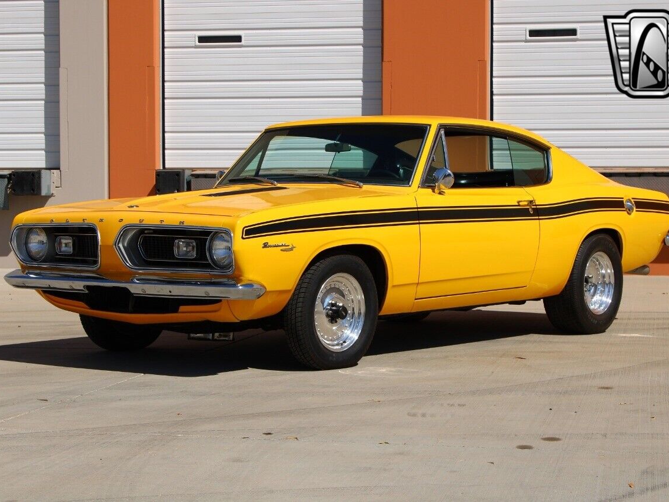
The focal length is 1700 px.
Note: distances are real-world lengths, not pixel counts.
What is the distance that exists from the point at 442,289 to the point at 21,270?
259cm

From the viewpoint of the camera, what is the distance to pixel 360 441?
7191 millimetres

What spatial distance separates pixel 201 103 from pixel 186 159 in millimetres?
768

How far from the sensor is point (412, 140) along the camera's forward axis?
36.0 ft

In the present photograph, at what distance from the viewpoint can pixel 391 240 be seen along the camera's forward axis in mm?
10041

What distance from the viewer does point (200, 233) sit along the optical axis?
9115 mm

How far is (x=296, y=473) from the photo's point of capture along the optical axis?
21.0 feet

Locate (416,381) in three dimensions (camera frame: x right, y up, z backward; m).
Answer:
(0.45, -0.72, -9.41)

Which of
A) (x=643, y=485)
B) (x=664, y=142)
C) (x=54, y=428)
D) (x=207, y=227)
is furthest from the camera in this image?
(x=664, y=142)

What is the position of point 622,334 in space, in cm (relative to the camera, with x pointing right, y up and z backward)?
(213, -62, -1260)

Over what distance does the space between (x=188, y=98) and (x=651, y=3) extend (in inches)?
239

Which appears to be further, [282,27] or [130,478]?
[282,27]

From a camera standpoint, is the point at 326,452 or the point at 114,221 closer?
the point at 326,452

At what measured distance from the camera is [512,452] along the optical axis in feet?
22.6

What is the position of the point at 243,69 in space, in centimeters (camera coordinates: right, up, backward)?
(-119, 237, -2225)

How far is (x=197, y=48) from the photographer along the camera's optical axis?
880 inches

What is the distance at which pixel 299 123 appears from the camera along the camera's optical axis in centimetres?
1187

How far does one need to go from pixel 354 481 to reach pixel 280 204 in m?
3.33

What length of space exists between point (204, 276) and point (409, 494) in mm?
3333

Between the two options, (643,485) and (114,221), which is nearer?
(643,485)

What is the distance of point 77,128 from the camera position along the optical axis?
72.4 ft

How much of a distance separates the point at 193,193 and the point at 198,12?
1212 centimetres

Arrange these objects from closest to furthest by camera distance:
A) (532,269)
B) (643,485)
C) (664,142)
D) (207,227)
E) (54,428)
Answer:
(643,485)
(54,428)
(207,227)
(532,269)
(664,142)
